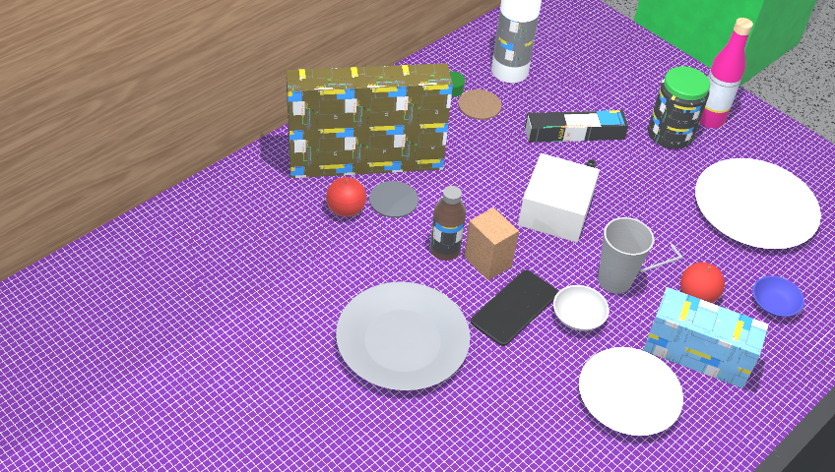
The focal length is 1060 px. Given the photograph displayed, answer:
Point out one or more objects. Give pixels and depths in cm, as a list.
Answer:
- coaster [393, 199]: 188.0 cm
- bottle [448, 225]: 173.2 cm

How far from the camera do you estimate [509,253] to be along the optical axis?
1758 millimetres

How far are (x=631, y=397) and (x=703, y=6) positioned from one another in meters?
2.095

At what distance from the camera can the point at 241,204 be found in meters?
1.854

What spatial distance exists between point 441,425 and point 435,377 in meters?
0.077

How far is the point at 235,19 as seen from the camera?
1.737m

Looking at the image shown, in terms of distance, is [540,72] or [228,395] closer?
[228,395]

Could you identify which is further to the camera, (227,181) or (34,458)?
(227,181)

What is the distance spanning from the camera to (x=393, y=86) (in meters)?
1.775

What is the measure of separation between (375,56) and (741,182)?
738 mm

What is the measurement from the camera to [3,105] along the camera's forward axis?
1.506 metres

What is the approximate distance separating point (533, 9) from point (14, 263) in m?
1.029

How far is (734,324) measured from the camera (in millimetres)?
1629

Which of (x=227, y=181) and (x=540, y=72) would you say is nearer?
(x=227, y=181)

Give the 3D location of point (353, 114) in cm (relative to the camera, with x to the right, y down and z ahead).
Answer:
(-11.0, -20.8, 180.9)

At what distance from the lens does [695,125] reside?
1981mm

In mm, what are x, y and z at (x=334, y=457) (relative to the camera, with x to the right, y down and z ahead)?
(-121, 322, 1535)

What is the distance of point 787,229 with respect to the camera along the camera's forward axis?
6.196 ft
